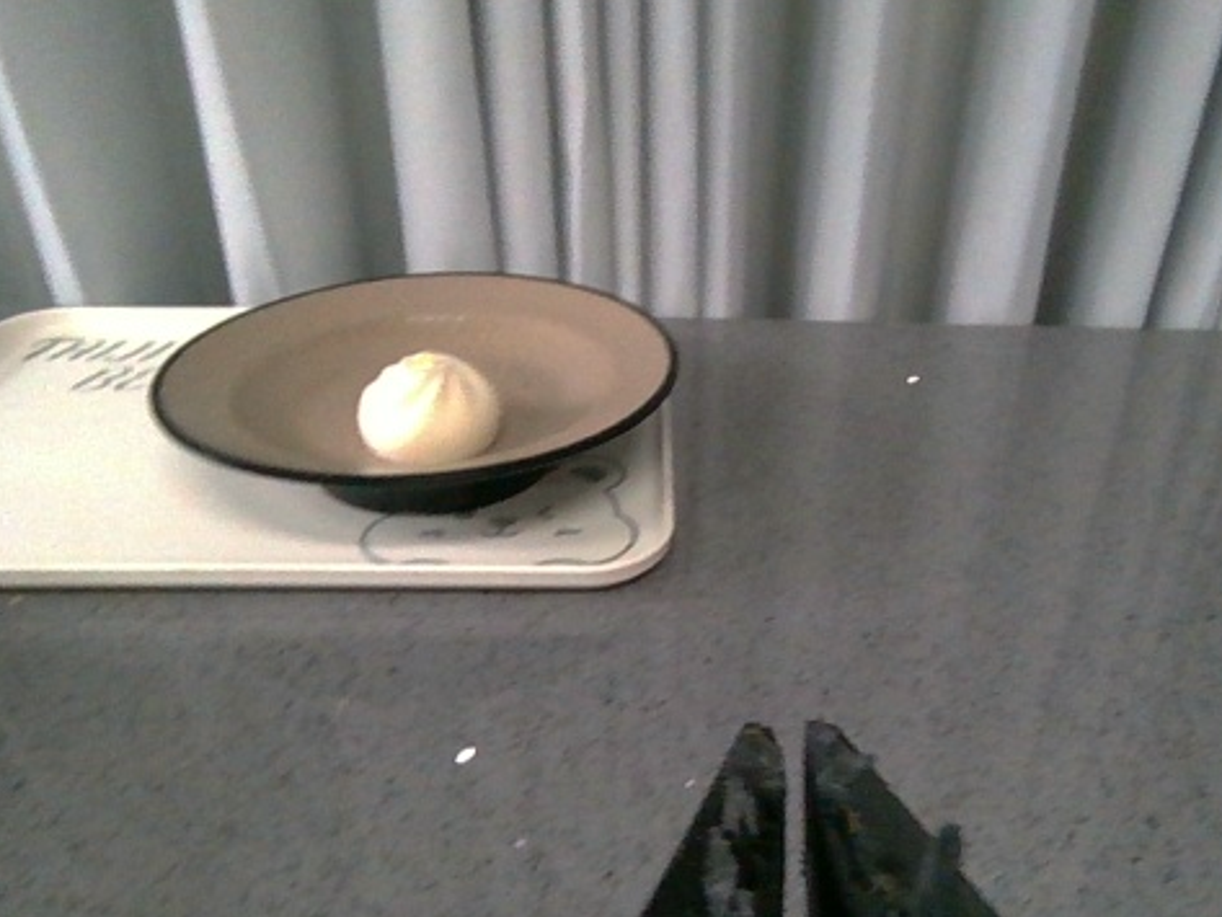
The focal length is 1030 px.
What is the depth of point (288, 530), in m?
0.433
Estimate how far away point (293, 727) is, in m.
0.336
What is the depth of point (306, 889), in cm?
28.1
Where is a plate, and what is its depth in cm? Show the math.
Location: (259, 393)
Edge pixels: (151, 392), (667, 392)
Size in pixels = 667 - 151 = 516 px
Actual size: about 21.7 cm
Distance from the camera = focal length * actual size / size in pixels = 1030 * 21.7 / 516 = 43.3 cm
